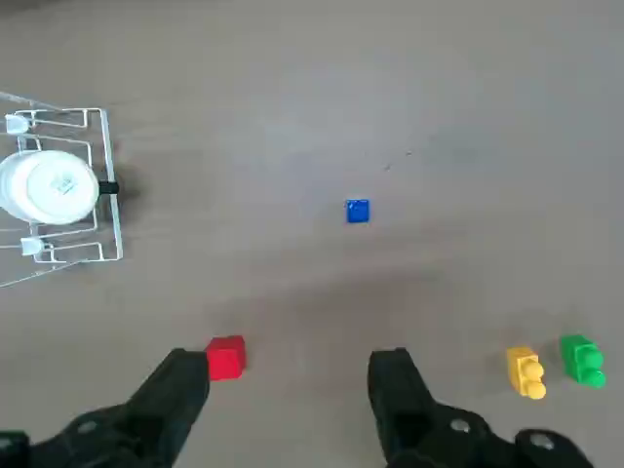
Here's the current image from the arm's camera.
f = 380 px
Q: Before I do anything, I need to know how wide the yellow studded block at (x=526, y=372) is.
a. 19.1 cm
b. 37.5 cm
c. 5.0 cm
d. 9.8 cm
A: c
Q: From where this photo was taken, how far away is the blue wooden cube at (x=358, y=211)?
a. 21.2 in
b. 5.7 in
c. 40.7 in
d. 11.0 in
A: a
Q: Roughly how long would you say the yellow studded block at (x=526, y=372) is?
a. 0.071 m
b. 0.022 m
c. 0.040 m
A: a
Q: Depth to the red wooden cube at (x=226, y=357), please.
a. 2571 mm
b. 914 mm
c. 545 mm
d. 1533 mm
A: c
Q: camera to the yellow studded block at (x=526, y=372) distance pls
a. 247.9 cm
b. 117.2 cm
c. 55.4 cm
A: c
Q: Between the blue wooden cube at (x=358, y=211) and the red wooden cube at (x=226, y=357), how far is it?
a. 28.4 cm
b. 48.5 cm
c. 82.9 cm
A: a
